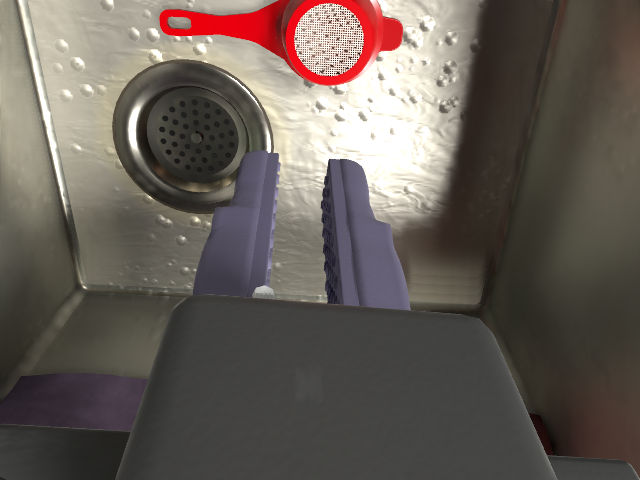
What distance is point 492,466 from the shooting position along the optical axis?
0.04 metres

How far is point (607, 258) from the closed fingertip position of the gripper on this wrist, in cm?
20.2

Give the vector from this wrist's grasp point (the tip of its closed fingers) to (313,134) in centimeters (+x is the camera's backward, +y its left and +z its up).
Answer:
(-21.5, -0.1, 5.7)

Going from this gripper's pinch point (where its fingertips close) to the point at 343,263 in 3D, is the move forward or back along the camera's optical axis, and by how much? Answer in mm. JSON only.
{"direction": "back", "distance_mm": 52}

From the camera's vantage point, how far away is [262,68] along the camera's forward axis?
1.181 feet

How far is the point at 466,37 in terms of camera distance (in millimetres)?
346

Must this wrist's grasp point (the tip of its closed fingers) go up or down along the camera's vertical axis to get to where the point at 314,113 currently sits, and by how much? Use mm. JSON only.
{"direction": "up", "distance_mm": 70}

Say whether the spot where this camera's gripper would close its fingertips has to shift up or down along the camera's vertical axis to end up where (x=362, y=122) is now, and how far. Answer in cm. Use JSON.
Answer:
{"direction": "up", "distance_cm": 6.4}

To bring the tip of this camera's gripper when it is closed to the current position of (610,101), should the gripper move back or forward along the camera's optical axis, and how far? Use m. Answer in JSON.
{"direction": "forward", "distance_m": 0.118}

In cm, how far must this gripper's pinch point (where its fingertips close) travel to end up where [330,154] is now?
22.6

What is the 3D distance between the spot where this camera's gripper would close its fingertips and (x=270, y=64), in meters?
0.22

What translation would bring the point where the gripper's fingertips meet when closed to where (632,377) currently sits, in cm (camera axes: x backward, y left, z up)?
(-9.8, -16.1, -8.7)

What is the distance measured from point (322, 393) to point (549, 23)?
1.197 ft

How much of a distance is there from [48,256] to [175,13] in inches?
8.04

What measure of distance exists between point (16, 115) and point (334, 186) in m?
0.30

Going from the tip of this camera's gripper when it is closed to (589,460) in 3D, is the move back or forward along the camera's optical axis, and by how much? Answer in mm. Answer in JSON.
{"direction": "back", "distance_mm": 101}

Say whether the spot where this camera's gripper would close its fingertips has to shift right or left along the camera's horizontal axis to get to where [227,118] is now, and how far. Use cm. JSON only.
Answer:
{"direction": "left", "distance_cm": 6.2}

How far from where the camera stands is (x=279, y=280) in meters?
0.45

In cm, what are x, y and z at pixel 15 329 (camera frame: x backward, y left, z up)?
(-37.4, 21.3, -6.3)

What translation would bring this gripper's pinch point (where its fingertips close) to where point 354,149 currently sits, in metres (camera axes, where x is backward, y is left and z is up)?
(-0.219, -0.031, 0.047)
